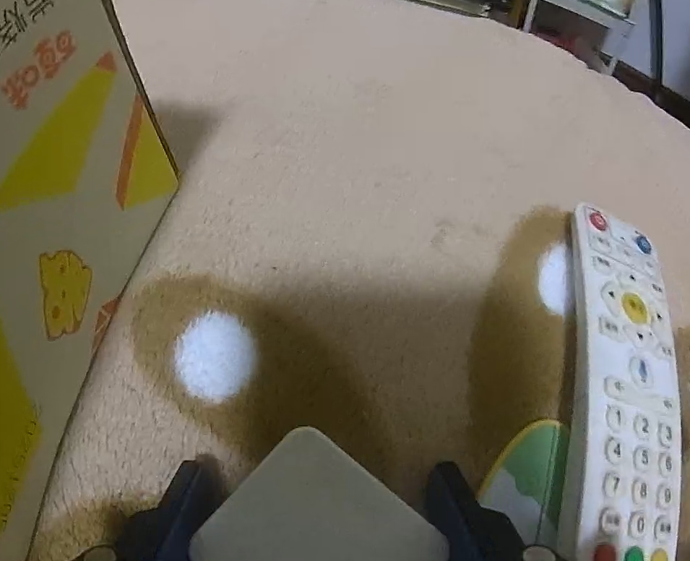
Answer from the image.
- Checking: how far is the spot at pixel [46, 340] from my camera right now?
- That's 3.8 in.
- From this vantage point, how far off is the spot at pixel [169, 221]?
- Close to 5.9 in.
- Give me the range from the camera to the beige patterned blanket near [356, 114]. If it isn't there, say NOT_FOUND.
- Approximately 7.1 in.
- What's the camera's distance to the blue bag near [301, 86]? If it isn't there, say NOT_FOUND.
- NOT_FOUND
